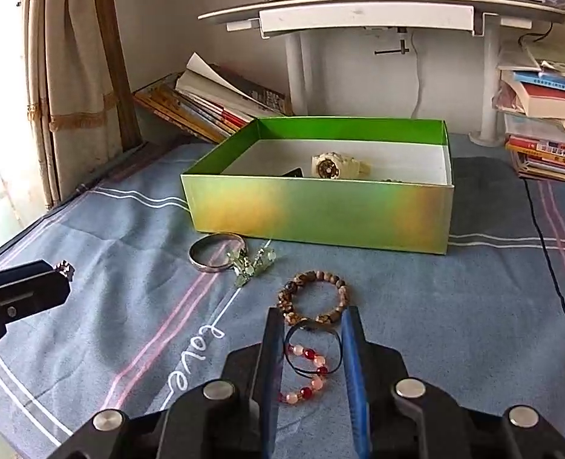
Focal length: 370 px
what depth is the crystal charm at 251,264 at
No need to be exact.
Estimated at 35 cm.
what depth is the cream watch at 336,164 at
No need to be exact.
Estimated at 45 cm.
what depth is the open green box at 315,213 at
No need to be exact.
Estimated at 35 cm.
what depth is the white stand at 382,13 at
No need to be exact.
Estimated at 34 cm.
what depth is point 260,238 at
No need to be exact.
Estimated at 40 cm.
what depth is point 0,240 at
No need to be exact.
Estimated at 51 cm.
